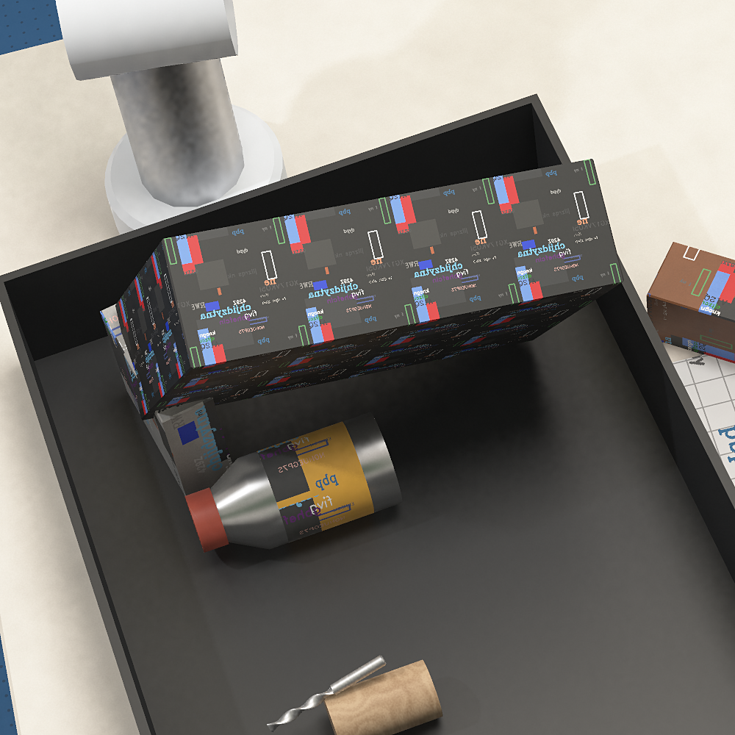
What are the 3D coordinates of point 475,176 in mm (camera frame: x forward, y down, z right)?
(1456, -102, 58)

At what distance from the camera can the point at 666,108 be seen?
1.509m

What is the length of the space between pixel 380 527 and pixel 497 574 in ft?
0.218

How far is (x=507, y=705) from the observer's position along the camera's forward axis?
130.6 centimetres

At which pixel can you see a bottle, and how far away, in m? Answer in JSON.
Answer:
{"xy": [298, 487], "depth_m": 1.337}

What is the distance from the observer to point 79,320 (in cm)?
144.1

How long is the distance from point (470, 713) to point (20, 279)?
325 mm

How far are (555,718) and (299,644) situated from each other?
13.3 centimetres

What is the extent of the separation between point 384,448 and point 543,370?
116 millimetres

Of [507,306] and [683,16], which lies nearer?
[507,306]

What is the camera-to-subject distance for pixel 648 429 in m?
1.385

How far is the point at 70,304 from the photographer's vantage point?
142.9cm

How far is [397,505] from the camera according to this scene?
1378 millimetres

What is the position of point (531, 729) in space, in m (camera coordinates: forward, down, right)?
(1.297, 0.173, 0.079)

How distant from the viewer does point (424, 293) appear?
1.255 m

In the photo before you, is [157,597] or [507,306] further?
[157,597]

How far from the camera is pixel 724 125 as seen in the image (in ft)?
4.912

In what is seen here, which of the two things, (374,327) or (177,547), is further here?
(177,547)
